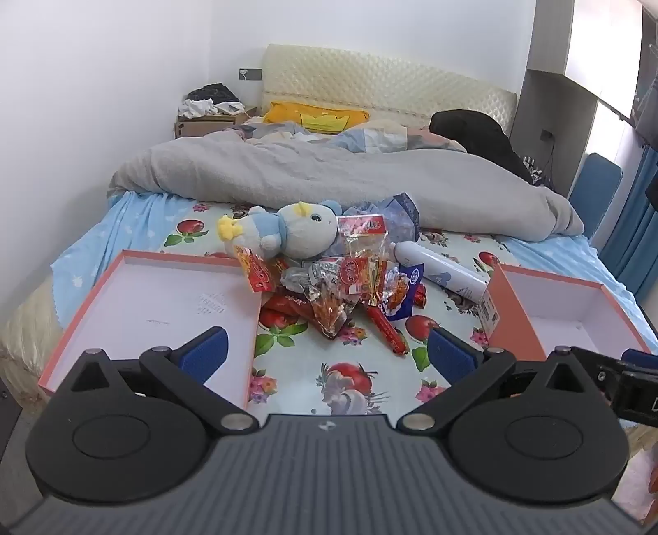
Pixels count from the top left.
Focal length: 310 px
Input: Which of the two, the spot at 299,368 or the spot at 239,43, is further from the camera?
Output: the spot at 239,43
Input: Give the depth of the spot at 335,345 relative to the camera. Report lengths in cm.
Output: approximately 47.2 cm
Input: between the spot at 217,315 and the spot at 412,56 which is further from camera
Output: the spot at 412,56
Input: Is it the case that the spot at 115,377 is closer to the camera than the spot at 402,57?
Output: yes
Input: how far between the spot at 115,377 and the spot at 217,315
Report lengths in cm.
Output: approximately 44.1 cm
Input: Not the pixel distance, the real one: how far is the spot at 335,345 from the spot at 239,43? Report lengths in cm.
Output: approximately 222.7 cm
